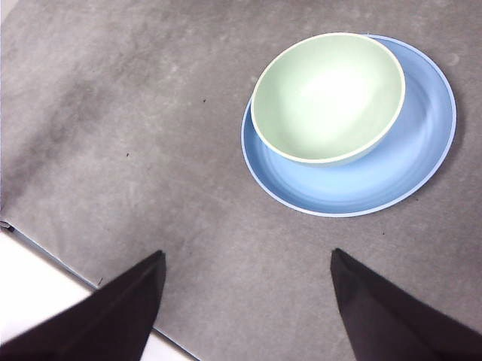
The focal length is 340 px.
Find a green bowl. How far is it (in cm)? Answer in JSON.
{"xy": [328, 97], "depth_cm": 37.4}
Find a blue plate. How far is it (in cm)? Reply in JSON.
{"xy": [365, 186], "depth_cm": 32.1}
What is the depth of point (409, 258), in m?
0.290
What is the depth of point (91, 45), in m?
0.563
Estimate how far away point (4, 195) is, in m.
0.500
